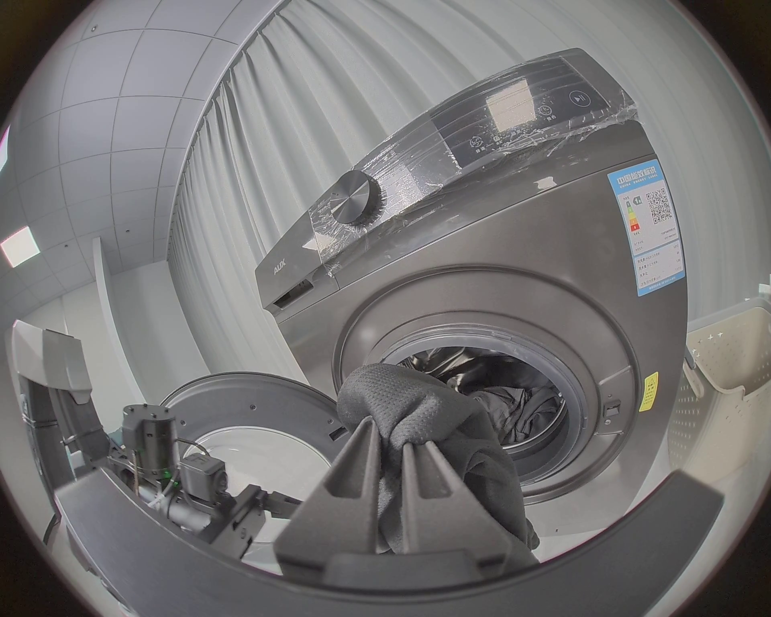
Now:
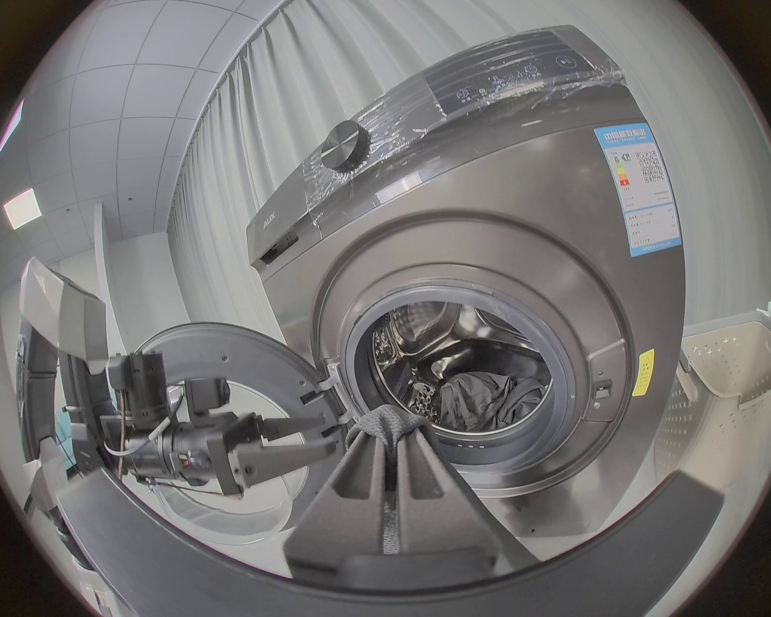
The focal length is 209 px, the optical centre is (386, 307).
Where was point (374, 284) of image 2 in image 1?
[394, 330]
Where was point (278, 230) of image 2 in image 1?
[291, 278]
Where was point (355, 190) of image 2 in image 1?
[370, 243]
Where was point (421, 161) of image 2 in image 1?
[436, 217]
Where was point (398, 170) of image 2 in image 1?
[413, 225]
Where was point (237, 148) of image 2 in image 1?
[230, 176]
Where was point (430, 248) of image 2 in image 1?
[449, 298]
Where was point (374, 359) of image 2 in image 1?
hidden
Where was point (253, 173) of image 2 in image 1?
[250, 201]
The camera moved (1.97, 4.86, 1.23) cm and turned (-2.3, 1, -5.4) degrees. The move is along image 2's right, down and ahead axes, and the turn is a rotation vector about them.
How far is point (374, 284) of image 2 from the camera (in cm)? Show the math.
In image 1: (394, 330)
Lens distortion: small
With the camera's turn undone = (394, 330) rotated by (2.3, -1, 5.4) degrees = (389, 322)
Parallax in y = 322 - 284 = 38 px
Pixels from centre = 322 - 307 = 15 px
Depth = (focal length × move down - pixels from centre × move ahead) / parallax = (209 × 4.86 - 15 × 1.23) / 38 = (1015.74 - 18.45) / 38 = 997.29 / 38 = 26.2 cm
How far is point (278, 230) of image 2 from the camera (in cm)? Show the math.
In image 1: (291, 278)
Lens distortion: too large to triangulate
Depth by eye ≈ 29.3 cm
